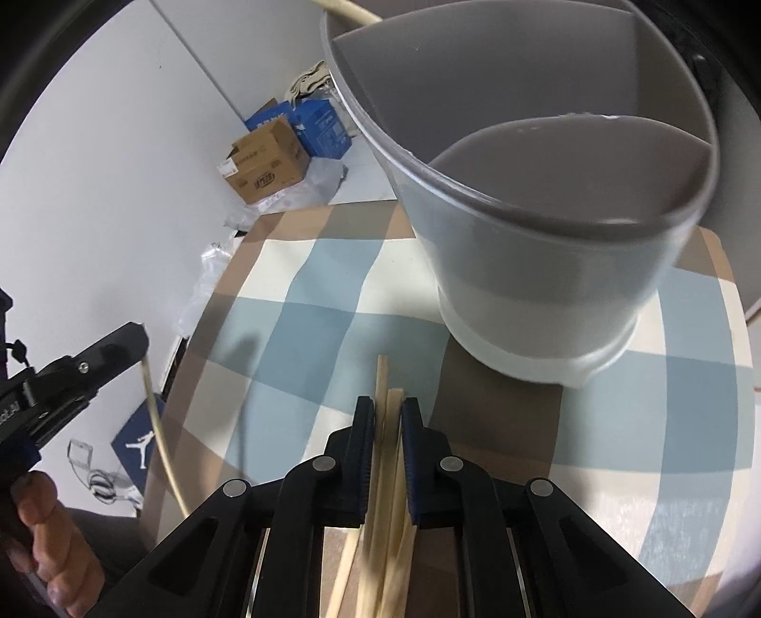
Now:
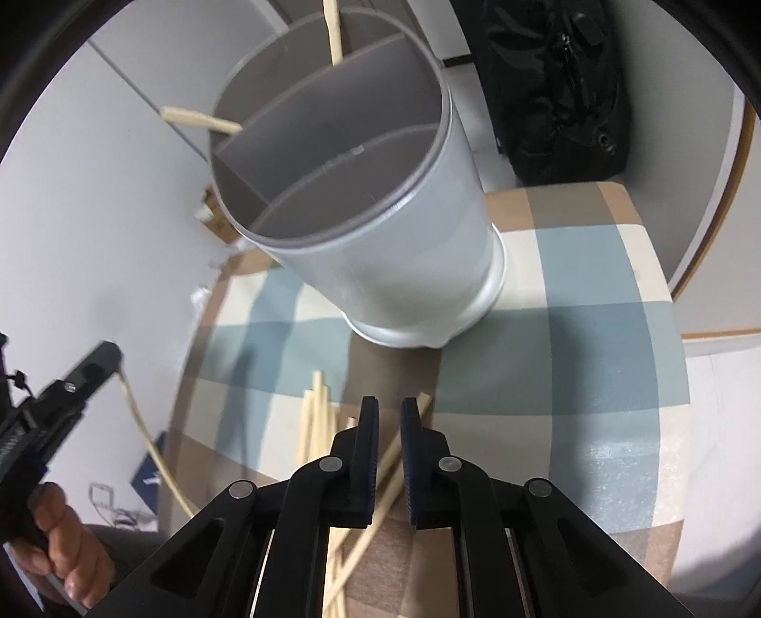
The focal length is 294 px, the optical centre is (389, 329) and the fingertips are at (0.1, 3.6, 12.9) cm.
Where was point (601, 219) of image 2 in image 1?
[706, 270]
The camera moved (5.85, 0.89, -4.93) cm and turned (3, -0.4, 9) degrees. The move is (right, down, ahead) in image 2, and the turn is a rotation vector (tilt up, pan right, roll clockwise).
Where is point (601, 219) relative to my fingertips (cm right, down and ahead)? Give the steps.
Match in image 1: (706, 270)
Lens distortion: too large to triangulate
Depth ~ 15.7 cm
Right of the camera ~ 15.1 cm
Down from the camera ~ -7.8 cm
Offset = (right, down, depth) - fingertips = (15.1, -7.8, 15.7) - (0.1, 3.6, 12.9) = (15.0, -11.4, 2.8) cm
Between the fingers? no
